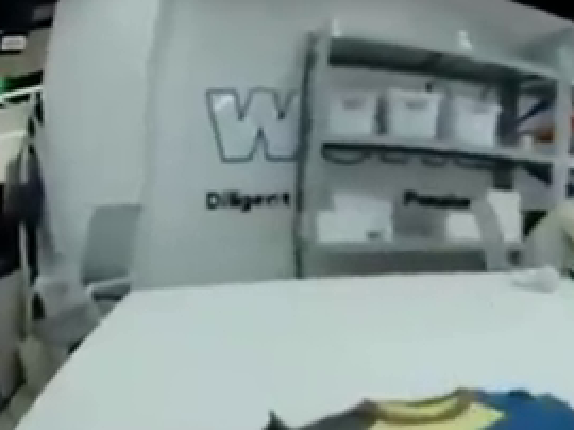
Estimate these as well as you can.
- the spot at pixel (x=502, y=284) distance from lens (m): 1.10
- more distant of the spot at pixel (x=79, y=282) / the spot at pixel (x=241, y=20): spot at pixel (x=241, y=20)
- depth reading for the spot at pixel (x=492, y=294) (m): 0.99
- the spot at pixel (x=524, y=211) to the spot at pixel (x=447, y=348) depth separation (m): 2.27
